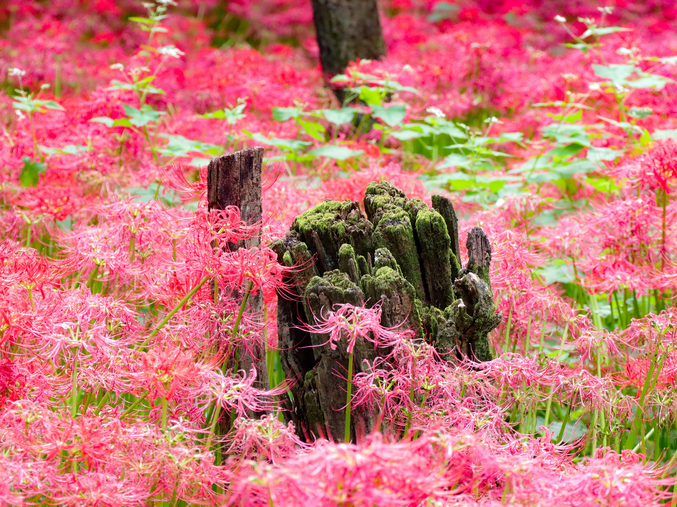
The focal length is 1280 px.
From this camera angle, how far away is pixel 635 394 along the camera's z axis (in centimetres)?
466

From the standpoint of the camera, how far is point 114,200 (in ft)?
15.4

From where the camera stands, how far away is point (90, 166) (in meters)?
6.53

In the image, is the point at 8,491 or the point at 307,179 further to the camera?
the point at 307,179

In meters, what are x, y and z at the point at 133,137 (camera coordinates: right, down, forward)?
(-1.17, -0.66, 7.34)

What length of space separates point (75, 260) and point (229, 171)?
0.91 m

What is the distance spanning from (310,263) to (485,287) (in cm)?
52

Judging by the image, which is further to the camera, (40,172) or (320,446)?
(40,172)

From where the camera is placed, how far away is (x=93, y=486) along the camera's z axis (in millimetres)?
2685

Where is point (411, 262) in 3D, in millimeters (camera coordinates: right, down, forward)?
(221, 28, 3863)

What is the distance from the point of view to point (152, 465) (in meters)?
2.77

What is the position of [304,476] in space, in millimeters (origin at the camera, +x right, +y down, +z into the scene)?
(-54, 357, 2051)

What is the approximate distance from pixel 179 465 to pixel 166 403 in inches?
7.3

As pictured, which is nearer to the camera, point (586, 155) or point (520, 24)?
point (586, 155)

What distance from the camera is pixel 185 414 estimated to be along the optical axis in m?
3.38

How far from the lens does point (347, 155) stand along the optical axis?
21.4ft

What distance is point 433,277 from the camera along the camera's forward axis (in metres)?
3.95

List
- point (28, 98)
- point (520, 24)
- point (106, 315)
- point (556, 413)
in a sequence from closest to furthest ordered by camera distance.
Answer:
point (106, 315) → point (556, 413) → point (28, 98) → point (520, 24)

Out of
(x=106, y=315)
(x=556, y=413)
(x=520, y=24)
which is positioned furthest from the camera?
(x=520, y=24)

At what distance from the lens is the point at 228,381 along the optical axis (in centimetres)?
293

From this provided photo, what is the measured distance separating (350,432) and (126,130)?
13.3ft

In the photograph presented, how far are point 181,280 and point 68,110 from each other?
396 centimetres

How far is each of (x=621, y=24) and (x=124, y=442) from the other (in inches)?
521
